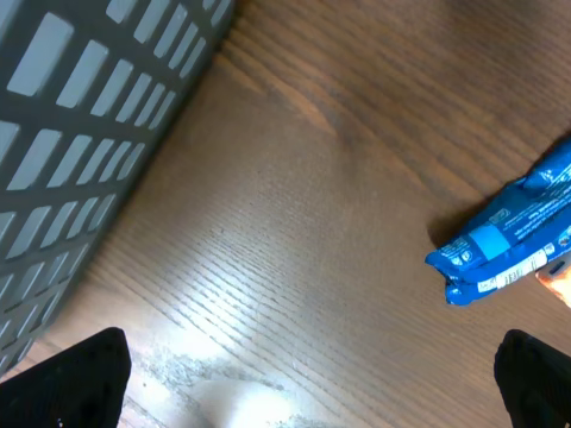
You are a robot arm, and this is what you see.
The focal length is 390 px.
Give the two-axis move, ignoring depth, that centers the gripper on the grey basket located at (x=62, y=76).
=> left: 8.5 cm, up: 5.7 cm
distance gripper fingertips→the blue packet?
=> 23.7 cm
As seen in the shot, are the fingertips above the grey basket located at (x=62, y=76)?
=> no
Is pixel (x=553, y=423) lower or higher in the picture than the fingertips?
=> lower
